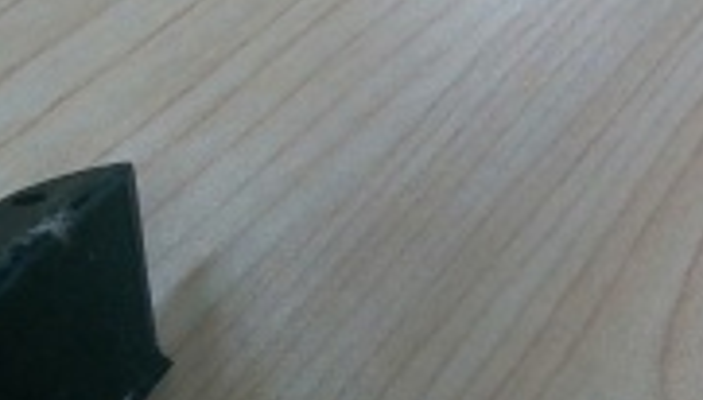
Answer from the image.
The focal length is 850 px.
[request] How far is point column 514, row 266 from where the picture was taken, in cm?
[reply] 10.0
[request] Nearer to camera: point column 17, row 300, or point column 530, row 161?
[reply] point column 17, row 300
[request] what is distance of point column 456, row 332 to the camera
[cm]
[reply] 9.9
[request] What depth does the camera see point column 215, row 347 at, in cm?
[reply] 10.2
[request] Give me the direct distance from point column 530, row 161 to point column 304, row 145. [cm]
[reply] 2.9
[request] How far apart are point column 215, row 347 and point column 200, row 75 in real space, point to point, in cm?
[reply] 3.7
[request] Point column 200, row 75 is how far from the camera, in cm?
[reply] 11.6
